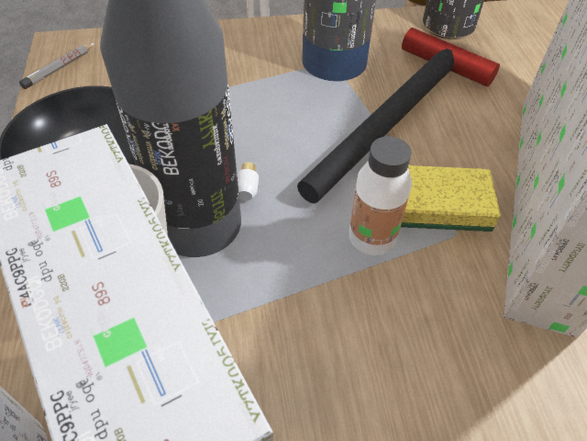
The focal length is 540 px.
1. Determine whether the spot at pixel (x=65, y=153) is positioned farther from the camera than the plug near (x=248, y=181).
no
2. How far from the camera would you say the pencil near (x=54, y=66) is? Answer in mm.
Measured from the camera, the pencil near (x=54, y=66) is 610 millimetres away.
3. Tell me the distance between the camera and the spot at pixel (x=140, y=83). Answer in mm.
Relative to the camera, the spot at pixel (x=140, y=83) sits at a depth of 321 millimetres.
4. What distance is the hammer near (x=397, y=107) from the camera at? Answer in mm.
The estimated depth of the hammer near (x=397, y=107) from the camera is 550 millimetres.
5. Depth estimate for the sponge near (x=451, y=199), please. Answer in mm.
In camera coordinates, the sponge near (x=451, y=199) has a depth of 475 millimetres.
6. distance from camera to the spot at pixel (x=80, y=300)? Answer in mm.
The camera is separated from the spot at pixel (x=80, y=300) by 202 millimetres.
